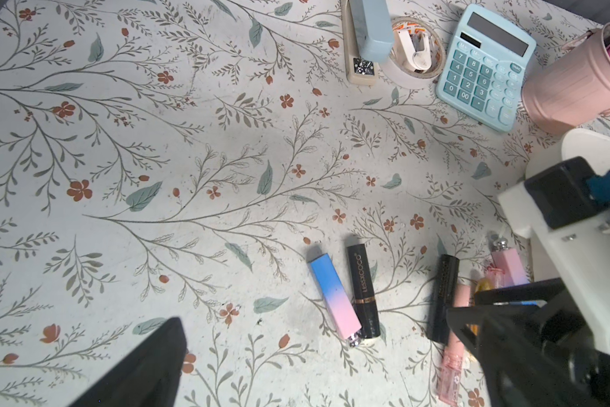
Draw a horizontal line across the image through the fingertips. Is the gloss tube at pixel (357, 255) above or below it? above
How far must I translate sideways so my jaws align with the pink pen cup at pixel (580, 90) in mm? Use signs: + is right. 318
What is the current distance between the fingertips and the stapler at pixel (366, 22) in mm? 303
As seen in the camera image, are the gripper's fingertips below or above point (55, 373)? above
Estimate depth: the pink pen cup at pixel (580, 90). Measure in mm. 373
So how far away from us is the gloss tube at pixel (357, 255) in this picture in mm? 287
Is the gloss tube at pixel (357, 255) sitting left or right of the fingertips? right
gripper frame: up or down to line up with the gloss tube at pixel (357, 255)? down
